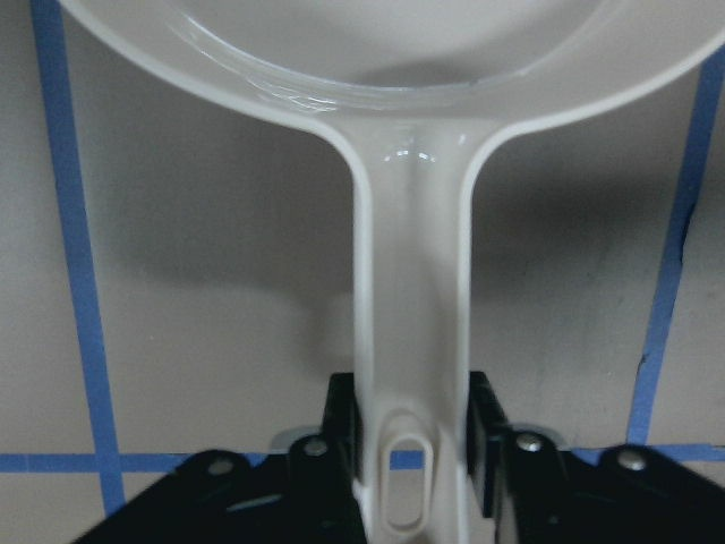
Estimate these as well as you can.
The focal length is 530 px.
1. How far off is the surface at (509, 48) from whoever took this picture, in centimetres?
roughly 18.6 cm
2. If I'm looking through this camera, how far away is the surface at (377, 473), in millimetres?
roughly 151 mm
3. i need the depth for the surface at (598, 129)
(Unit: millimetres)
roughly 200 mm
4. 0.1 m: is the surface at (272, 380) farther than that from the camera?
yes
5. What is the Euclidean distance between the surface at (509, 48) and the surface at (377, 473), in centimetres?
roughly 14.8 cm
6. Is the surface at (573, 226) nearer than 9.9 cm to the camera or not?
no
